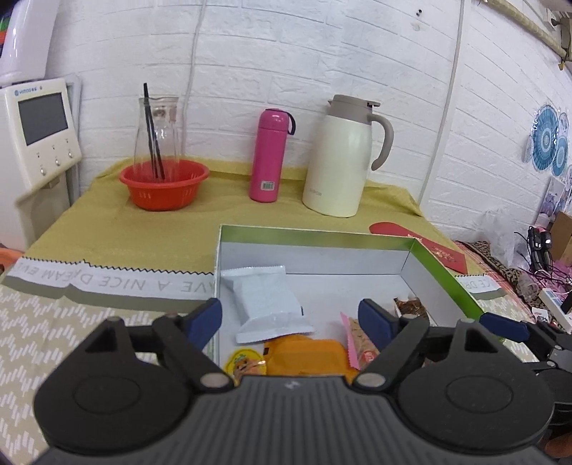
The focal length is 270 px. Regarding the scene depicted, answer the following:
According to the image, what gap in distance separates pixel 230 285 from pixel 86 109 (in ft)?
1.90

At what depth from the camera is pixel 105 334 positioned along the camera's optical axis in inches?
2.95

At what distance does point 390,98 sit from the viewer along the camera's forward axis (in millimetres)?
577

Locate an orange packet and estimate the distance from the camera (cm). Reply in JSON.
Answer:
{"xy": [307, 358], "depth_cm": 20.7}

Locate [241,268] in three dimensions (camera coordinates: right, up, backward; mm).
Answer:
(-65, -37, -315)

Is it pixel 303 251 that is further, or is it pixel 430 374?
pixel 303 251

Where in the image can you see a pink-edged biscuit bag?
(359, 340)

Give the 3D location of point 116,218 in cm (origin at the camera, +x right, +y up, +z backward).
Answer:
(-31.6, 3.5, -39.3)

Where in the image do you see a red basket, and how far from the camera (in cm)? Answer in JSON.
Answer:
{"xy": [164, 186], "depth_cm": 40.1}

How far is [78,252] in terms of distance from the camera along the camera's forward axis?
292 millimetres

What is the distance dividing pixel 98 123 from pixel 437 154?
903 millimetres

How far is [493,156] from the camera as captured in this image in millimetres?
709

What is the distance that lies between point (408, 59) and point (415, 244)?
0.51m

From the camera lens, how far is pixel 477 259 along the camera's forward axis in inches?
27.25

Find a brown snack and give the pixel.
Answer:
[411,308]

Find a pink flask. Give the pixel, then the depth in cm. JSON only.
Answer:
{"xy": [270, 153], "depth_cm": 52.7}

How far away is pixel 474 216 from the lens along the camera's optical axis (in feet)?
2.70

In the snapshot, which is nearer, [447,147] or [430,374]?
[430,374]

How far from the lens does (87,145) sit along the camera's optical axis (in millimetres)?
478

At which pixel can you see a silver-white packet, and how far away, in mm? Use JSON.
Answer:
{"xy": [265, 304], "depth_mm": 252}

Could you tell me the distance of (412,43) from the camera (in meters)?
0.50

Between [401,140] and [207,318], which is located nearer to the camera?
[207,318]

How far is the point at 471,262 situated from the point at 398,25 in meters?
0.60
